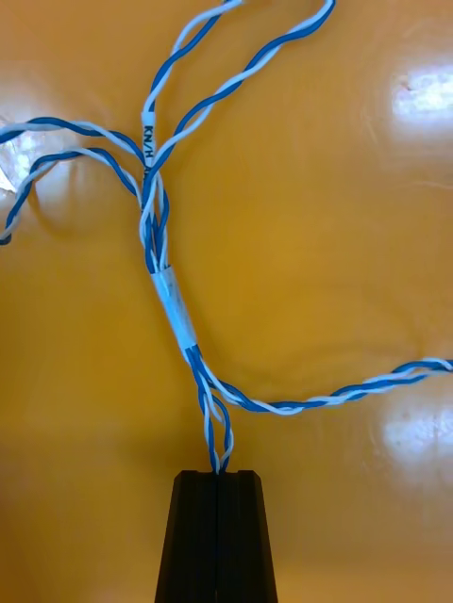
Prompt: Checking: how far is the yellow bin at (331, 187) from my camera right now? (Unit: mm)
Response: around 88 millimeters

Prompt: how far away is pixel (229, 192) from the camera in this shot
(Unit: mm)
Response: around 89 millimeters

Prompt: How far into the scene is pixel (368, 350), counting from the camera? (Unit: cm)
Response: around 10.2 centimeters

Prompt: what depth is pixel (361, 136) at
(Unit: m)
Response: around 0.085 meters

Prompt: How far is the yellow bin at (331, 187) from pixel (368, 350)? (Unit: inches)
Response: around 1.8 inches

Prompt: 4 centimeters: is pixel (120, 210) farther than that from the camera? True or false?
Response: true

